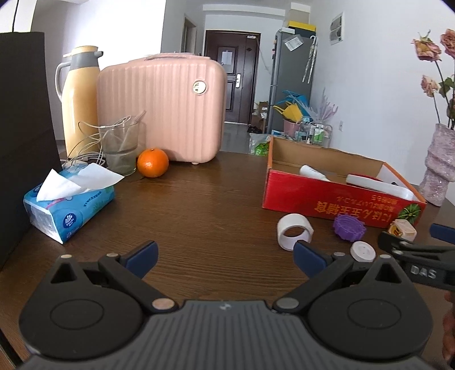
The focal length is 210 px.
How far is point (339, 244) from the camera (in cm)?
28.1
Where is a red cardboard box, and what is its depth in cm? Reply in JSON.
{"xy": [288, 191], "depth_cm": 32.6}
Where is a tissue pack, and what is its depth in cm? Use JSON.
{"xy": [59, 219], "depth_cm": 21.3}
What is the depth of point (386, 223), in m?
0.309
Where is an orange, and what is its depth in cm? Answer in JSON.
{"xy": [152, 161], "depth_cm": 39.5}
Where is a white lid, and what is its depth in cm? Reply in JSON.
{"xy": [362, 252], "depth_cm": 25.1}
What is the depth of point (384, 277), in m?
0.073
